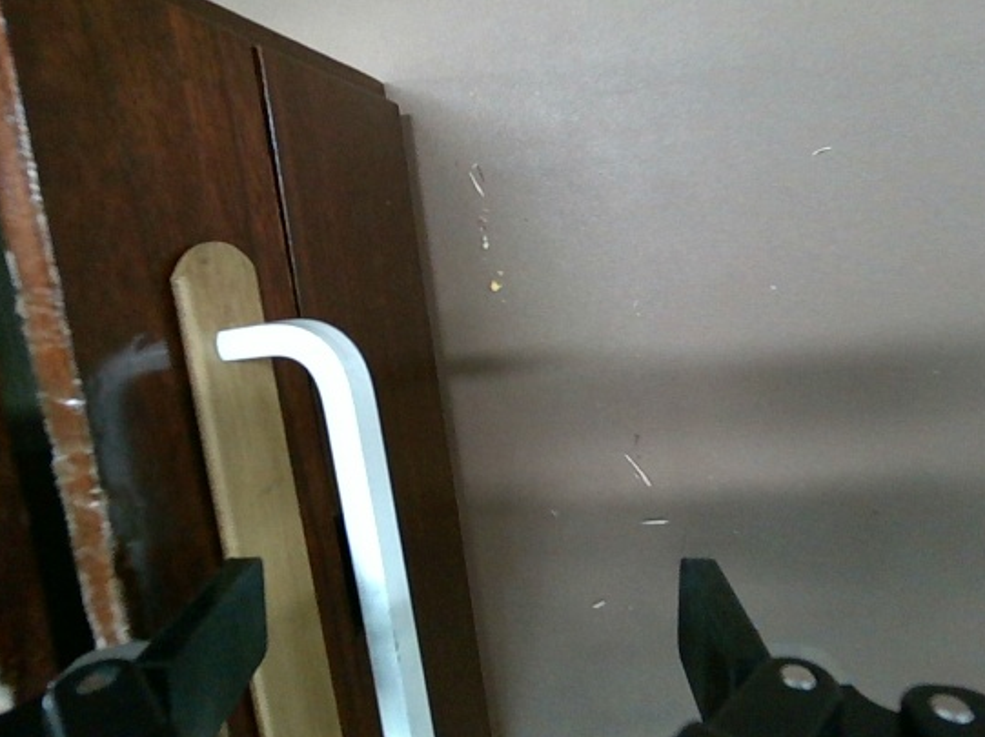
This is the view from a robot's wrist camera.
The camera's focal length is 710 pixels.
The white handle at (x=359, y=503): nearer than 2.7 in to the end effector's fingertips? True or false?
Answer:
True.
